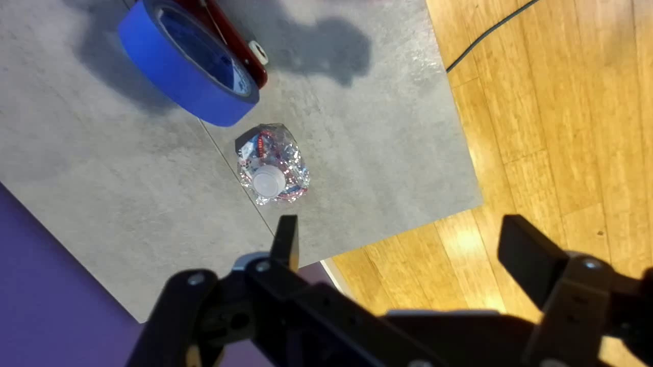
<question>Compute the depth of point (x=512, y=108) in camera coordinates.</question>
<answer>1129 millimeters</answer>
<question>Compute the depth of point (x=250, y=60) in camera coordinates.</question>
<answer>298 millimeters</answer>
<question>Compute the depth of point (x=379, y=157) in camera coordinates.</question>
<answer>368 millimeters</answer>
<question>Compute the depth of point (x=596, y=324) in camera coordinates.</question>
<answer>83 millimeters</answer>
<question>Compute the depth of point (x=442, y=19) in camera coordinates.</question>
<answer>1020 millimeters</answer>
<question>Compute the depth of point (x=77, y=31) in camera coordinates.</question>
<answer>314 millimeters</answer>
